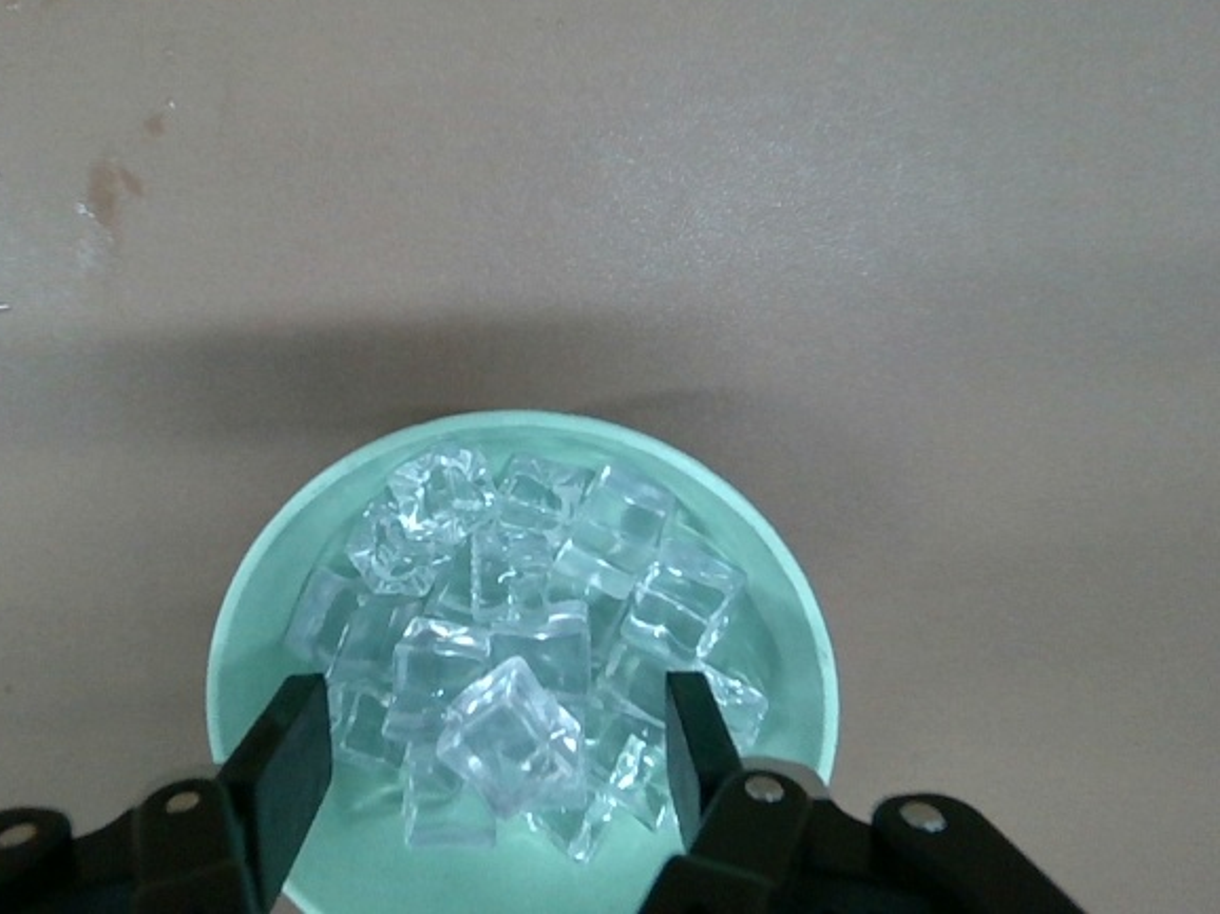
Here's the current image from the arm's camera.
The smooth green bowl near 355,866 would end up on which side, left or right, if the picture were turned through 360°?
Left.
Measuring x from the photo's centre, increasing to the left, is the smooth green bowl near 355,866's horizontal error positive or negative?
Positive.
